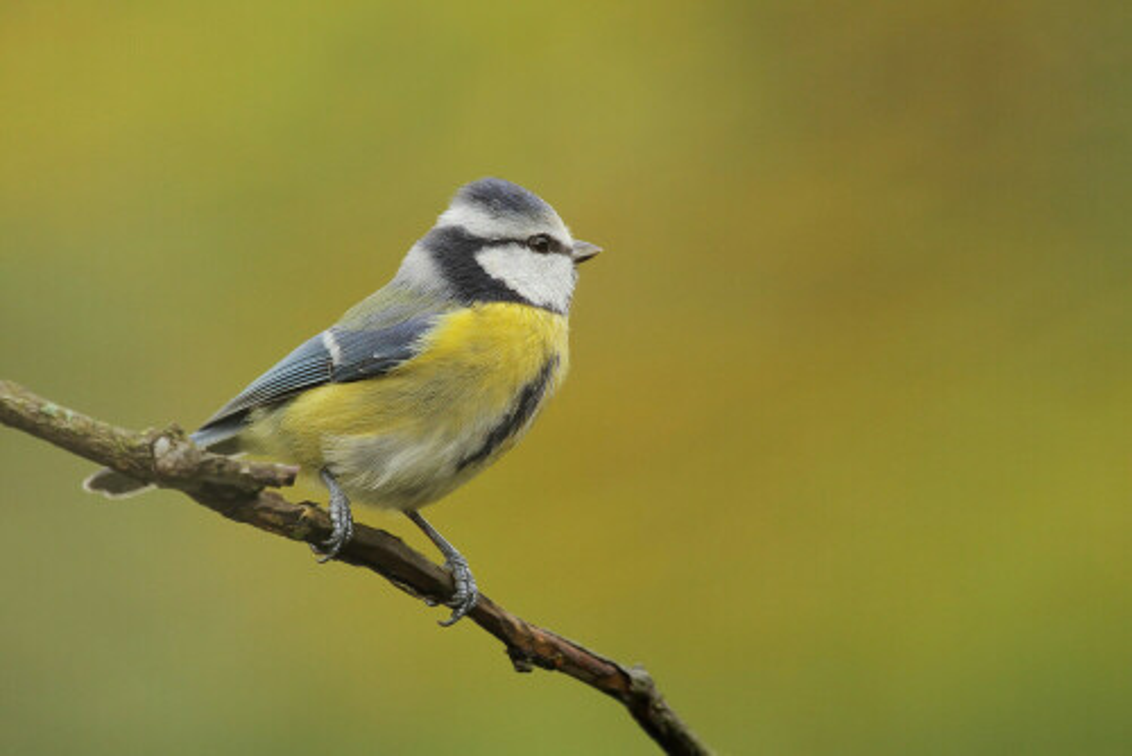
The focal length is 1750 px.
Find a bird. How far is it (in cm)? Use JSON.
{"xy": [419, 370], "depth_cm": 32.9}
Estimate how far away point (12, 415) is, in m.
0.222
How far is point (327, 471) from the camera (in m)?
0.329
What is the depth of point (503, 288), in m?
0.344
